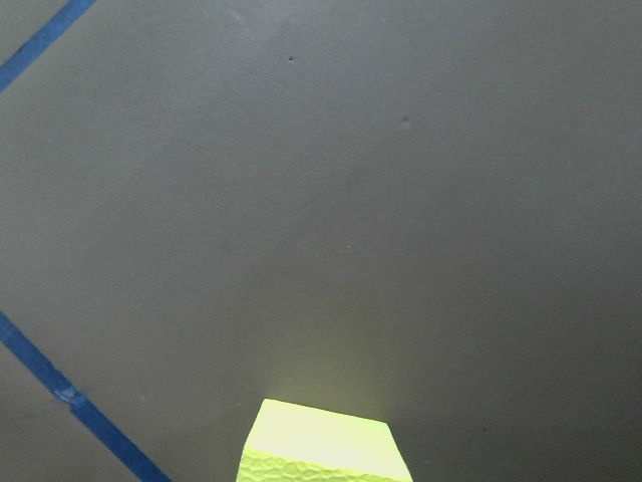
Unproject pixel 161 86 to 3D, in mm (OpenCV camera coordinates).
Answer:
(-79, -77, 229)

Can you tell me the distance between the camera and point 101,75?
0.228 meters

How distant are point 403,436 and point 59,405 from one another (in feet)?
0.529

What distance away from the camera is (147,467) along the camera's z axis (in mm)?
216

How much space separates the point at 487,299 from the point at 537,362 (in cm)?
3.8

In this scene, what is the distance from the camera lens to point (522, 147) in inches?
9.05

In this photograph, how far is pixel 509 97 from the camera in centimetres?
23.1

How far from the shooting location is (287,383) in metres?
0.219

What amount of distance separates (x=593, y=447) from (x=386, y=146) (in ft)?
0.571

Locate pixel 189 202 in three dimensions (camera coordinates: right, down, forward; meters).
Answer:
(-0.064, -0.020, 0.225)

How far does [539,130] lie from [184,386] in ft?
0.694

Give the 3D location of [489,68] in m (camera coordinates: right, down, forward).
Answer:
(0.083, -0.087, 0.232)

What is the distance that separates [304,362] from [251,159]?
3.96 inches

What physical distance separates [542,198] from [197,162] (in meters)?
0.169

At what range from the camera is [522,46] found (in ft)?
0.766

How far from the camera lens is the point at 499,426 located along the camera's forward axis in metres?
0.220

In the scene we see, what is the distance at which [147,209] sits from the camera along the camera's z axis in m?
0.224

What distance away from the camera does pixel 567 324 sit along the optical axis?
0.224m
